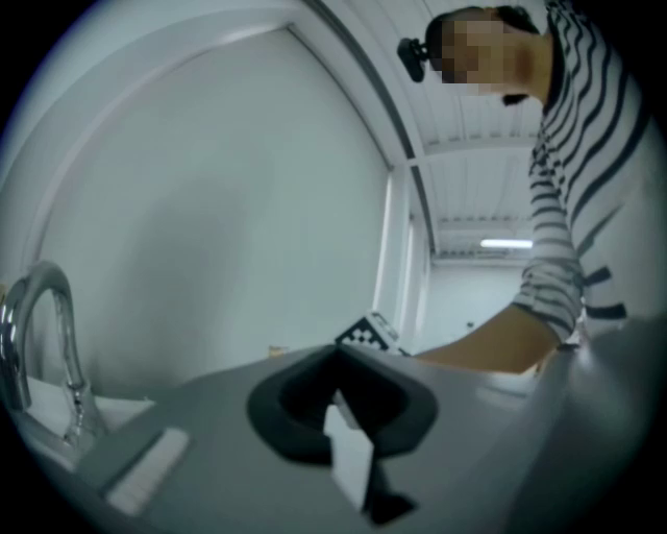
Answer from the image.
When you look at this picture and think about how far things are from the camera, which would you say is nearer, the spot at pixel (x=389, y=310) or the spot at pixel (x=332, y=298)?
spot at pixel (x=332, y=298)
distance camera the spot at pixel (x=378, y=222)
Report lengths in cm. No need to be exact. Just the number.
122
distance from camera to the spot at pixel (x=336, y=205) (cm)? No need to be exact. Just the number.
76
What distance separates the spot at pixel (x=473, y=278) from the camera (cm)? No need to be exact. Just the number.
320
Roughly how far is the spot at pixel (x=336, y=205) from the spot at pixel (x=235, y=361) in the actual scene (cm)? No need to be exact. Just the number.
76
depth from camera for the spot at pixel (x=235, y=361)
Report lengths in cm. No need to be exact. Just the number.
37
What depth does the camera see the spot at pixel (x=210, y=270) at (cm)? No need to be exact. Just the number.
33
